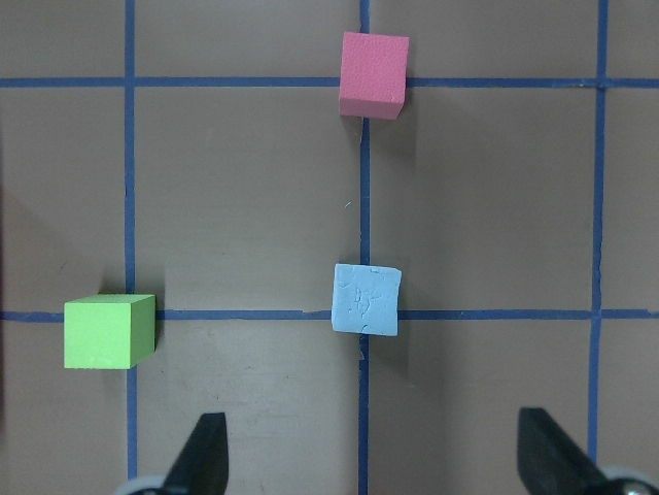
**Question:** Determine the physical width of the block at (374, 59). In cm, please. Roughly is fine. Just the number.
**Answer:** 6

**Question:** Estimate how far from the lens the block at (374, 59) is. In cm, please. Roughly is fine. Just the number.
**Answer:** 43

